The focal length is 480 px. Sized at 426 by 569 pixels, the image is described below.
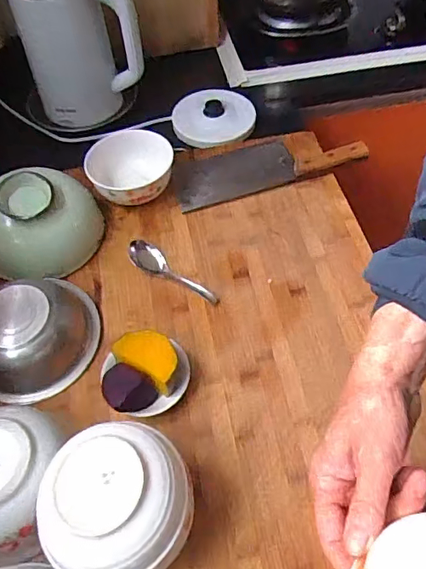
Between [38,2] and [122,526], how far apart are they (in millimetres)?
709

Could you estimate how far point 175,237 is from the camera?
67.9cm

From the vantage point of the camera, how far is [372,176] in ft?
3.534

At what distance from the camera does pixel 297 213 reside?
693 millimetres

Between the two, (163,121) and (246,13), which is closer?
(163,121)

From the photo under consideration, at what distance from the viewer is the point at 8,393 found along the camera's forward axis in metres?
0.546

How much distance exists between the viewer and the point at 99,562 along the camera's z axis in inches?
14.14

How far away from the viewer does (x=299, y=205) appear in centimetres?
70.2

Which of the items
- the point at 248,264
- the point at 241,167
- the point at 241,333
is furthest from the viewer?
the point at 241,167

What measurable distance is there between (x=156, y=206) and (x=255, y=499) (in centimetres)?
41.2

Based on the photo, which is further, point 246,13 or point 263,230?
point 246,13

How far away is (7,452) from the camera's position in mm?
435

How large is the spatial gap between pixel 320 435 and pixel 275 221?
0.303 m

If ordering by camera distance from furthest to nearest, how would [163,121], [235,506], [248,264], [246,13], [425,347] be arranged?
[246,13]
[163,121]
[248,264]
[235,506]
[425,347]

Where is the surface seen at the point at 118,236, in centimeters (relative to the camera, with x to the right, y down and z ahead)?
(-13.3, -6.9, 68.0)

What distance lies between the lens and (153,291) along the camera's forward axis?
0.621 m

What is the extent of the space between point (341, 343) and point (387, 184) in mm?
639

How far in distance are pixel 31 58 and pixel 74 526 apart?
73.6 cm

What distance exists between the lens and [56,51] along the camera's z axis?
77.2cm

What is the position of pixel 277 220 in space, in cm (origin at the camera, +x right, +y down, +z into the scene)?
(9.2, -9.1, 68.9)

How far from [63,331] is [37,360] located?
0.042 metres

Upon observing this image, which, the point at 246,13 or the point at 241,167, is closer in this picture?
the point at 241,167

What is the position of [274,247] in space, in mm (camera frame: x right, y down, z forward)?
(84, -51, 663)
